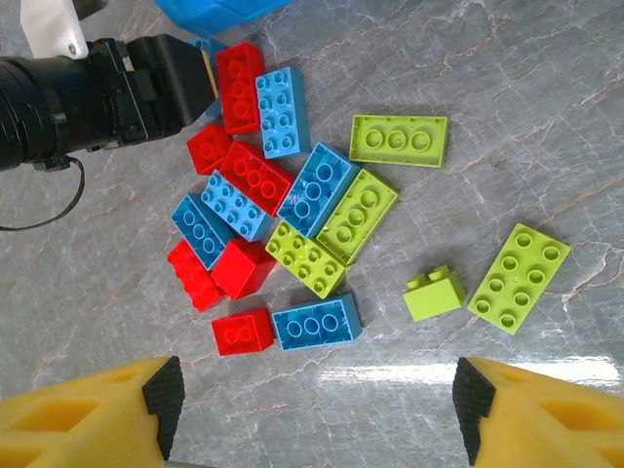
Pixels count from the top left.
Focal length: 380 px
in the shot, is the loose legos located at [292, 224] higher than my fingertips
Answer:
yes
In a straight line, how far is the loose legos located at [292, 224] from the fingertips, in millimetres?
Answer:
196 mm
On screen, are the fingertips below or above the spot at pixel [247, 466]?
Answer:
above
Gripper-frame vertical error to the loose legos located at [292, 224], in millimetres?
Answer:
down: 48 mm
